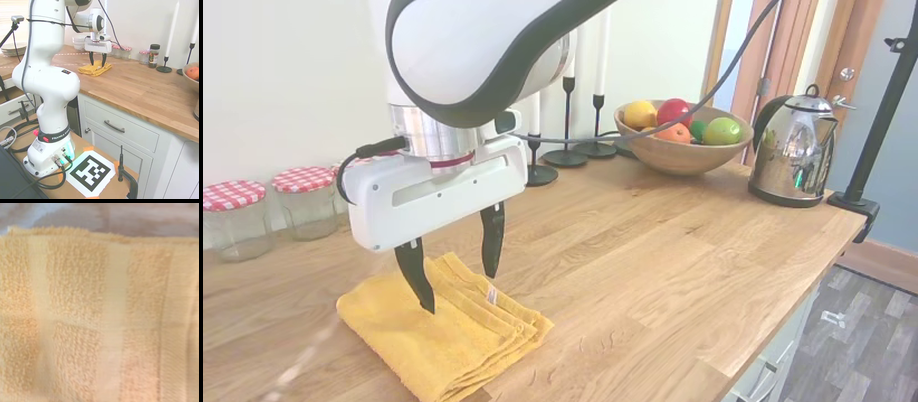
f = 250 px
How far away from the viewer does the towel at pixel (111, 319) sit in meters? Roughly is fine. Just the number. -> 0.18
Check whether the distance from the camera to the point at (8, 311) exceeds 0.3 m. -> No
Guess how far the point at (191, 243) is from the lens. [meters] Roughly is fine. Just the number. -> 0.18
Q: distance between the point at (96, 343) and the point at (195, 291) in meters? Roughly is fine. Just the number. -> 0.08
